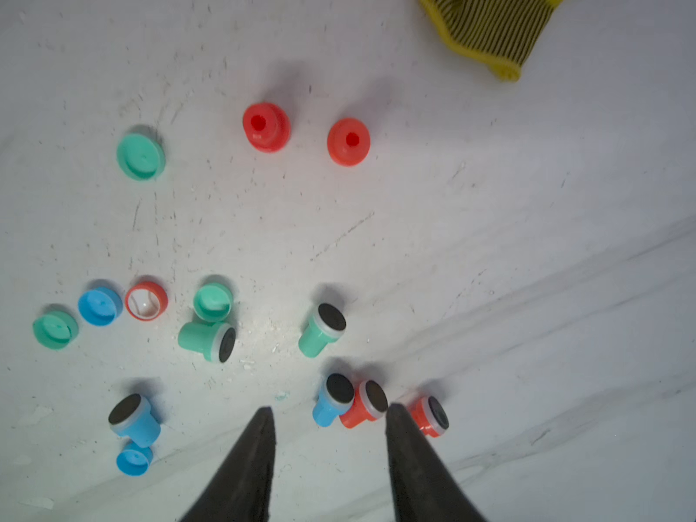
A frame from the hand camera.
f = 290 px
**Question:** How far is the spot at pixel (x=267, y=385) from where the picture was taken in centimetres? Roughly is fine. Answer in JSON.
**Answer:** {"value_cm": 24}

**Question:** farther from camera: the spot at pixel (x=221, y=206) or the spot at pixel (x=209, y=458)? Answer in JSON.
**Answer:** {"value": "spot at pixel (x=209, y=458)"}

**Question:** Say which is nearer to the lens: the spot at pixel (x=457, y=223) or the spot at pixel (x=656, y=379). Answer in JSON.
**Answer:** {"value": "spot at pixel (x=457, y=223)"}

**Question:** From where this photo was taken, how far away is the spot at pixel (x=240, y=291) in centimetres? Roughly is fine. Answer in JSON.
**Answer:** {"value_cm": 21}

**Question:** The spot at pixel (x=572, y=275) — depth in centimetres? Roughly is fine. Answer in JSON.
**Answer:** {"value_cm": 23}

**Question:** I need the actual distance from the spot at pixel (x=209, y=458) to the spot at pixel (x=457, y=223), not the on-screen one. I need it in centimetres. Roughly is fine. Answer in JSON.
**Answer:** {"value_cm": 27}

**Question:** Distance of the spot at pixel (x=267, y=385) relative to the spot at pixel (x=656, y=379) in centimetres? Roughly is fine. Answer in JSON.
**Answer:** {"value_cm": 33}

